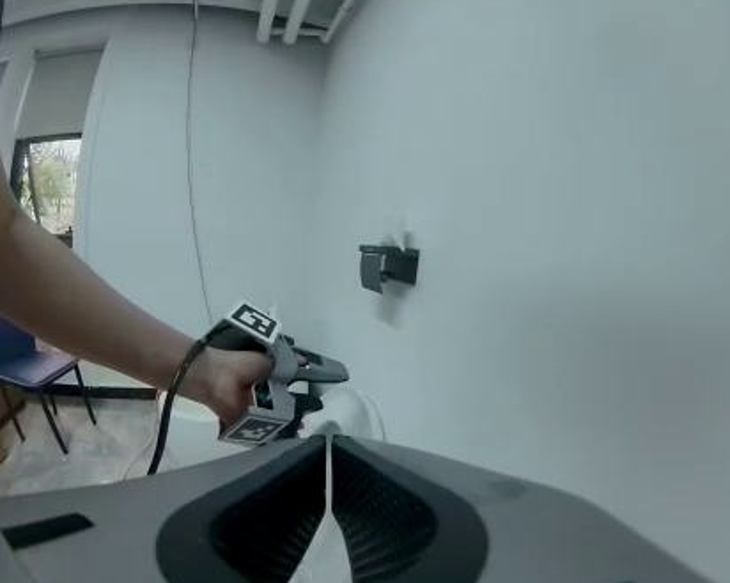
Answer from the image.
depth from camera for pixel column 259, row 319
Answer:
0.32 m
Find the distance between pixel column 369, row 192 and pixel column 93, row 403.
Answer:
2.18 m
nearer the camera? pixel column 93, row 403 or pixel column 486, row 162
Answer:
Pixel column 486, row 162
